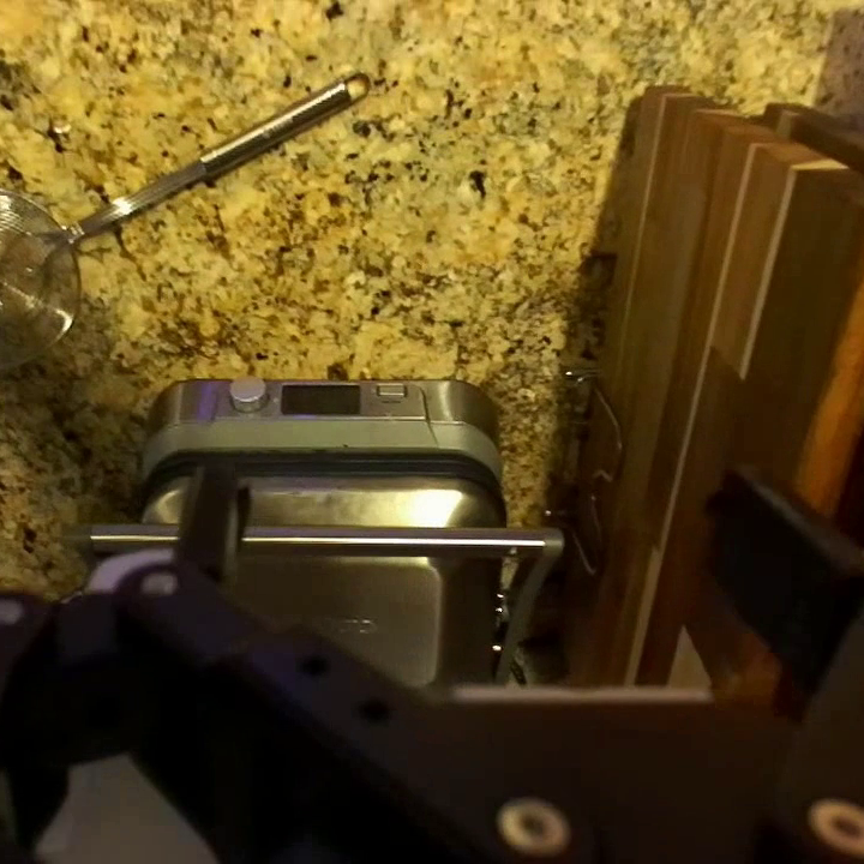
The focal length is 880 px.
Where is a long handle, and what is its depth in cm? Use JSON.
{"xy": [341, 94], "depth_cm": 63.9}
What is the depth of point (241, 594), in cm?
68.8
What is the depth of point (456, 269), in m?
0.708
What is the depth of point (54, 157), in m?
0.671
